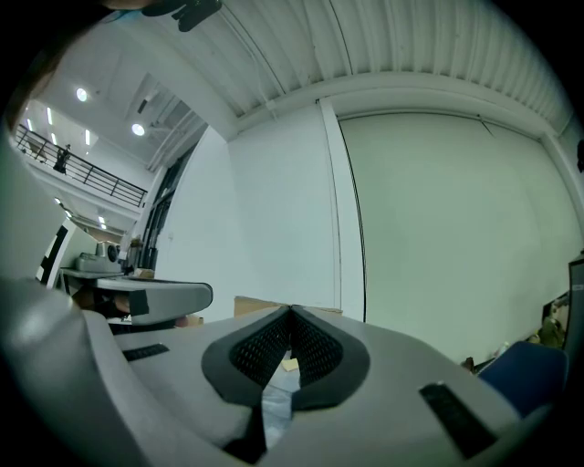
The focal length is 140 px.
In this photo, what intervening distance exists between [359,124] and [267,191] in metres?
1.151

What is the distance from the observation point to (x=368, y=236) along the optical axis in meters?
0.764

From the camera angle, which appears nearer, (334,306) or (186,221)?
(334,306)

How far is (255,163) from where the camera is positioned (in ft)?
3.568

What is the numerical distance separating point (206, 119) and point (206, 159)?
55.7cm

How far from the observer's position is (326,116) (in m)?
0.944

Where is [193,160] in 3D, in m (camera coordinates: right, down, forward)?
(-1.629, -1.212, 1.844)

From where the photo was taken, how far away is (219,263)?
896 millimetres

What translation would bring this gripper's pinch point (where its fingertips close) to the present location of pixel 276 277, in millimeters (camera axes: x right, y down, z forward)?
(-78, 179, 599)

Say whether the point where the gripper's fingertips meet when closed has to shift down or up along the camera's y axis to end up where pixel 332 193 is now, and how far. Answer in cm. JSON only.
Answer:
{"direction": "up", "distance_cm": 27.4}

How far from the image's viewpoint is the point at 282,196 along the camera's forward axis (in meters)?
0.860

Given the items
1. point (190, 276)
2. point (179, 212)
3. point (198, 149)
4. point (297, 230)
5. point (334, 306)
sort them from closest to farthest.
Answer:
point (334, 306) < point (297, 230) < point (190, 276) < point (179, 212) < point (198, 149)

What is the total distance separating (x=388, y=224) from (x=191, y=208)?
1812 millimetres

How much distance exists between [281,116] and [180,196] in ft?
5.512

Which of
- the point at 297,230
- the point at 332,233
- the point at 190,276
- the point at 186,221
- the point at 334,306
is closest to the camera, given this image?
the point at 334,306

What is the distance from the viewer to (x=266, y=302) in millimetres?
660

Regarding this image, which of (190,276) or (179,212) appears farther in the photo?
(179,212)

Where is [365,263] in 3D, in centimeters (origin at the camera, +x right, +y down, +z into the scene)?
(41.4, 16.6, 71.7)

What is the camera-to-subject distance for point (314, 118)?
3.381 feet

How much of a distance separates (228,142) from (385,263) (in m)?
2.052

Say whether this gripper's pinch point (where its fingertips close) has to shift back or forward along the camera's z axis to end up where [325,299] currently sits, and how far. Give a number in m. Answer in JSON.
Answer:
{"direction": "forward", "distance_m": 0.474}

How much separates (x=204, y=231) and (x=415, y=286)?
5.069 feet

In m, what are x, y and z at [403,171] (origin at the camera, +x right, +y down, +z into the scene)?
(0.808, -0.456, 0.786)

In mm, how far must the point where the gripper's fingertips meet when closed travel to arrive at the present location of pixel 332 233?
596

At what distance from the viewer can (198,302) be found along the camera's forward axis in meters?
0.104

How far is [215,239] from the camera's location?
3.224 ft

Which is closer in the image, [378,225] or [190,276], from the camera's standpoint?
[378,225]
